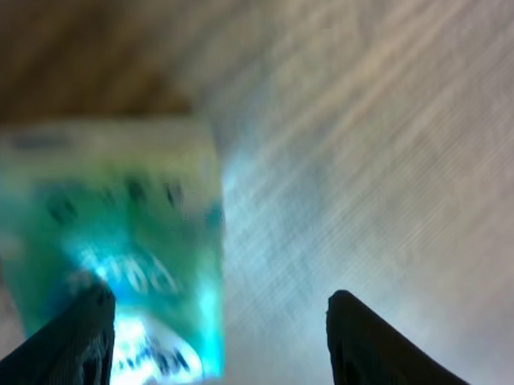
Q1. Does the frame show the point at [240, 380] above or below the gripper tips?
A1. Below.

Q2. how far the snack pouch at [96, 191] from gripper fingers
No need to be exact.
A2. 4 centimeters.

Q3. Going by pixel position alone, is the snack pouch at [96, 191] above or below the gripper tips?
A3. Above.

